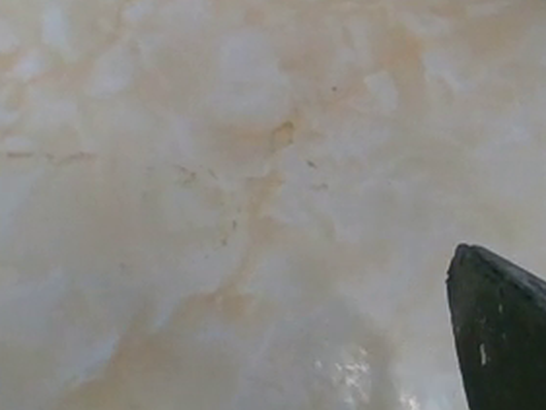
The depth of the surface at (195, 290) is 20.9 centimeters.
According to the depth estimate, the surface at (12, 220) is 21.4 centimeters from the camera.
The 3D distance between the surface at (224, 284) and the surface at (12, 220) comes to 5.7 centimeters.
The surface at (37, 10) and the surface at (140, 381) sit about 10.7 centimeters from each other.
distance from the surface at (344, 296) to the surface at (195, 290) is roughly 3.7 centimeters
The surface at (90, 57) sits 22.7 centimeters from the camera.
